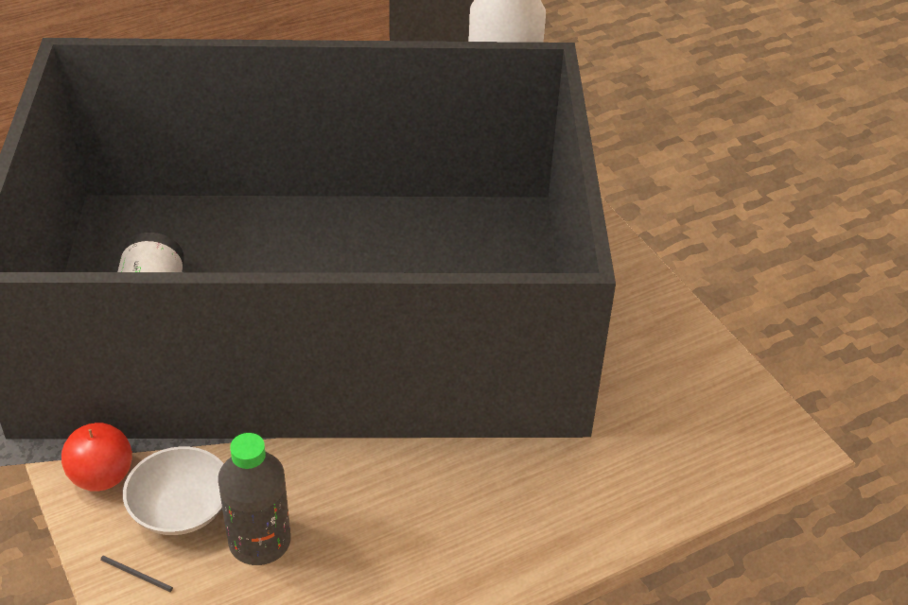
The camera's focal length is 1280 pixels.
Q: At what distance from the camera does the bottle located at (254, 502) appear?
A: 3.7 feet
Q: How distant is the bottle located at (254, 502) from the bowl located at (174, 491)?
A: 0.5 feet
Q: How far from the camera would you say the bowl located at (174, 491) is?
A: 4.1 feet
Q: What's the depth to the surface at (214, 254)?
A: 5.0 feet
Q: Find the distance between the surface at (253, 482) and the camera.
A: 3.7 feet
Q: Which is closer to the camera if you compare the surface at (414, 169) and the surface at (888, 601)?
A: the surface at (414, 169)
